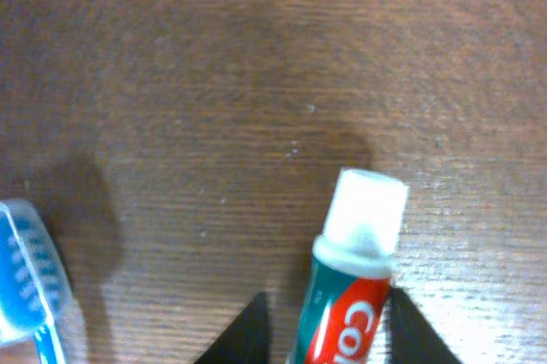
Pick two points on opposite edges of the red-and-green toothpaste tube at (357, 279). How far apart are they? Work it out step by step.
Physical size: about 1.9 cm
Edge pixels: (311, 269), (388, 287)
Apparent size = sqrt((388 - 311)^2 + (287 - 269)^2) = 79 px
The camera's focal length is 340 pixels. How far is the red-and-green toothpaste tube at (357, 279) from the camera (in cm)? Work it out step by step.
Depth = focal length * physical size / apparent size = 340 * 1.9 / 79 = 8.2 cm
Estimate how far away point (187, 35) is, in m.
0.094
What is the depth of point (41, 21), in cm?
9.3
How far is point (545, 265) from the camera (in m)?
0.103
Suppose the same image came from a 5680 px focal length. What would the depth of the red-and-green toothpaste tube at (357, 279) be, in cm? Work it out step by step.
Depth = focal length * physical size / apparent size = 5680 * 1.9 / 79 = 136.6 cm
